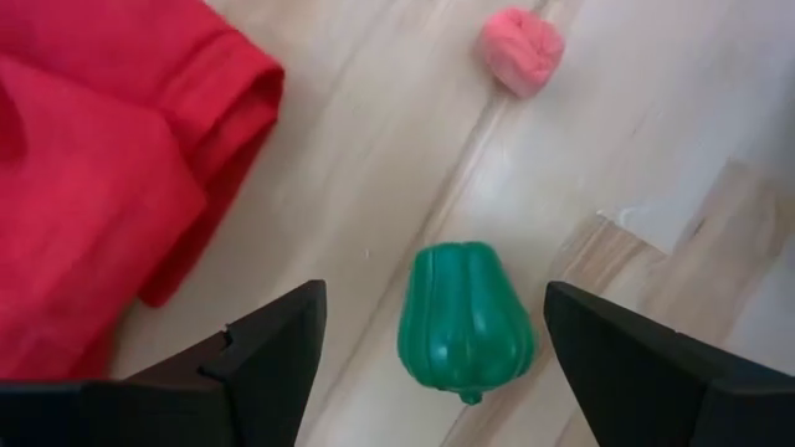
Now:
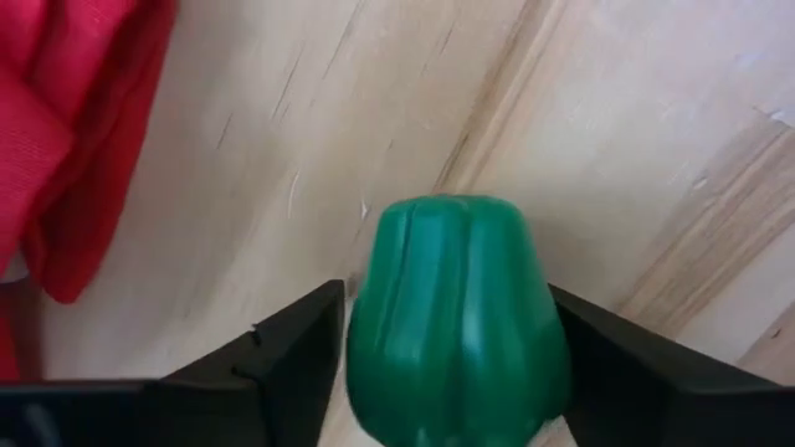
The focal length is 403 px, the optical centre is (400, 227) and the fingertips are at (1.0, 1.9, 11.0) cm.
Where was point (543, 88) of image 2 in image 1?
[475, 187]
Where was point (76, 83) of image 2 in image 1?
[213, 165]
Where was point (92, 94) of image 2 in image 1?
[219, 173]
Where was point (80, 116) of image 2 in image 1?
[209, 183]
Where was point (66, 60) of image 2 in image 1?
[209, 152]
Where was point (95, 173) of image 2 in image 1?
[205, 218]
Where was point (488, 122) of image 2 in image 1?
[444, 204]
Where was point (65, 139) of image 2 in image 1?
[202, 196]
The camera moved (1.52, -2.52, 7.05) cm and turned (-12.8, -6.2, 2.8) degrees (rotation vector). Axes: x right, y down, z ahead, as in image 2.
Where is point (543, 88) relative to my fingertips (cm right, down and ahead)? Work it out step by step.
Match in image 1: (475, 187)
Lens distortion: small
Without the rotation = (475, 187) rotated by (12.8, 6.2, -2.8) degrees = (522, 85)
Shift in x = 522 - 543 = -21 px
Pixels from centre = 522 - 400 = 122 px
Depth = (focal length * move right - pixels from centre * move ahead) / shift = (403 * 1.52 - 122 * 7.05) / (-21) = (612.56 - 860.1) / (-21) = -247.54 / (-21) = 11.8 cm
Right of the camera = (x - centre x) * depth / focal length = (543 - 400) * 11.8 / 403 = 4.2 cm
Down from the camera = (y - centre y) * depth / focal length = (88 - 227) * 11.8 / 403 = -4.1 cm
Offset = (right, down, depth) - fingertips = (4.2, -4.1, 11.8) - (1.0, 1.9, 11.0) = (3.2, -6.0, 0.8) cm
Between the fingers? no
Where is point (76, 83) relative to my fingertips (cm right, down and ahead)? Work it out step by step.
Match in image 1: (213, 165)
Lens distortion: small
Without the rotation = (213, 165) rotated by (12.8, 6.2, -2.8) degrees = (250, 82)
Shift in x = 250 - 76 = 174 px
Pixels from centre = 250 - 400 = -150 px
Depth = (focal length * move right - pixels from centre * move ahead) / shift = (403 * 1.52 - (-150) * 7.05) / 174 = (612.56 - (-1057.5)) / 174 = 1670.06 / 174 = 9.6 cm
Right of the camera = (x - centre x) * depth / focal length = (76 - 400) * 9.6 / 403 = -7.7 cm
Down from the camera = (y - centre y) * depth / focal length = (83 - 227) * 9.6 / 403 = -3.4 cm
Offset = (right, down, depth) - fingertips = (-7.7, -3.4, 9.6) - (1.0, 1.9, 11.0) = (-8.7, -5.3, -1.4) cm
Between the fingers? no
